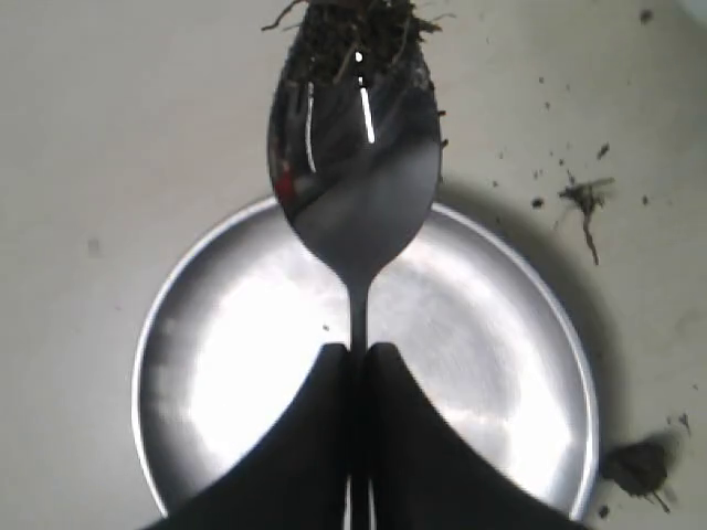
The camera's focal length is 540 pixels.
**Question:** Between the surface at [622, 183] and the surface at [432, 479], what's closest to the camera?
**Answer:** The surface at [432, 479].

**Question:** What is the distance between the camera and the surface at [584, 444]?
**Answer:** Approximately 8.3in.

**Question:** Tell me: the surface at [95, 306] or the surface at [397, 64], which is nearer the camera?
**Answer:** The surface at [397, 64].

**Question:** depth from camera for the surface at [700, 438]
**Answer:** Approximately 8.3in.

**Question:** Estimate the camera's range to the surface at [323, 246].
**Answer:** Approximately 4.4in.

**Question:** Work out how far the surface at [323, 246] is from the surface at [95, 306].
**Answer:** Approximately 8.1in.

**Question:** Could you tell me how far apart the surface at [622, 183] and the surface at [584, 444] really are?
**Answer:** Approximately 4.0in.

